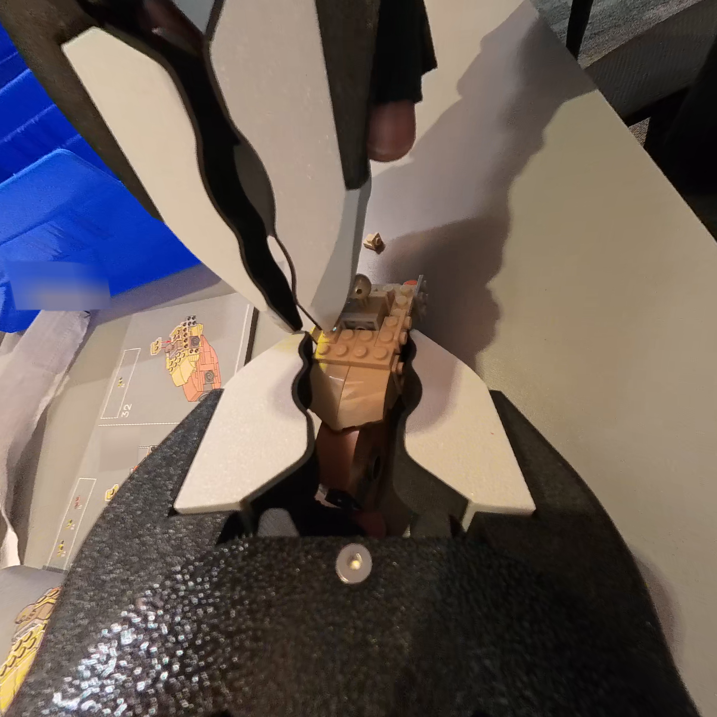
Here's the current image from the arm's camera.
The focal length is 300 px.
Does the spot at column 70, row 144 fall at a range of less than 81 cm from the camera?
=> yes
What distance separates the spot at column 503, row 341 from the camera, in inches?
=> Looks like 5.8 in.
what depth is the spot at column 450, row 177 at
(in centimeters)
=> 19.6 cm or so.
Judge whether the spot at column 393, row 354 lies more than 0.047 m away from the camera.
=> yes
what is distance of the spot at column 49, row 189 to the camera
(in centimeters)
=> Close to 17.3 cm.
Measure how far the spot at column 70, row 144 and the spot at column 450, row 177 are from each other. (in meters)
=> Looks like 0.412 m.
